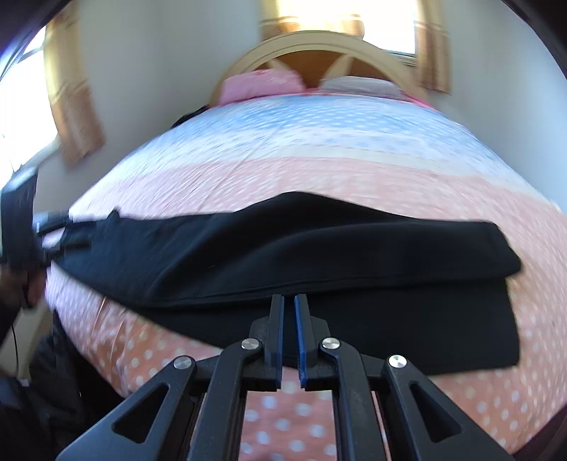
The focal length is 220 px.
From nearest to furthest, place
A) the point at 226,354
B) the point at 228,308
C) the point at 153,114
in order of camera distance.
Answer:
the point at 226,354
the point at 228,308
the point at 153,114

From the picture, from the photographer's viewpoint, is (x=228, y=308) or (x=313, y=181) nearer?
(x=228, y=308)

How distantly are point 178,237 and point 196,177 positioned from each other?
0.694ft

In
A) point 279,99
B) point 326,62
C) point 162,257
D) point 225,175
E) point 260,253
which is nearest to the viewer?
point 260,253

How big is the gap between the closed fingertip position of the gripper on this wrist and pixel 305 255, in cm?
6.5

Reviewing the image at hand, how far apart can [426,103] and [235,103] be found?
53.36 inches

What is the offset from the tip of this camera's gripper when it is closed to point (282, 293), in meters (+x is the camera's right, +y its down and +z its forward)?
(-0.004, 0.004, 0.045)

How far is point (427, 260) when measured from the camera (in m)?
0.158

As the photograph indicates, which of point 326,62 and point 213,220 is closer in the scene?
point 213,220

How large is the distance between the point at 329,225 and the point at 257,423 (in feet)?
0.614

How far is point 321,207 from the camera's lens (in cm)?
21.6

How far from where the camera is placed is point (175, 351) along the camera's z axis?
0.162m

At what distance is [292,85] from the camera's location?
116.5cm

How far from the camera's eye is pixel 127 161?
69.4 centimetres

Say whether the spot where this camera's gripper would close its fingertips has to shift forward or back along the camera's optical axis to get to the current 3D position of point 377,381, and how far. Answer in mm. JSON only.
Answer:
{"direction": "back", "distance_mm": 66}

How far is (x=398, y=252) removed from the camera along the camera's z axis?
0.167m

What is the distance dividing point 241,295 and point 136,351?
130 millimetres

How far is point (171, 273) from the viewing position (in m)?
0.206

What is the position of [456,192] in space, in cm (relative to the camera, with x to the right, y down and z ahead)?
(28.6, -8.7, 27.3)

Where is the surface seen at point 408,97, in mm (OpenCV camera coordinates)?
(842, -1009, 1065)

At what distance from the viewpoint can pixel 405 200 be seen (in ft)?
0.857

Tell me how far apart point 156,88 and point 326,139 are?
2143 millimetres

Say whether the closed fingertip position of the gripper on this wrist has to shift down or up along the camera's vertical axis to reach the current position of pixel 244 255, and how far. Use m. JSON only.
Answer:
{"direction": "up", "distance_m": 0.025}

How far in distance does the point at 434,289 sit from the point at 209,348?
0.197 metres

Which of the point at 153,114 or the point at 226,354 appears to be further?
the point at 153,114

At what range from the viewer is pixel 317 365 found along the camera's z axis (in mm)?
69

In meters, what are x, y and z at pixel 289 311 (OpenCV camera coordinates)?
(0.003, 0.052, 0.162)
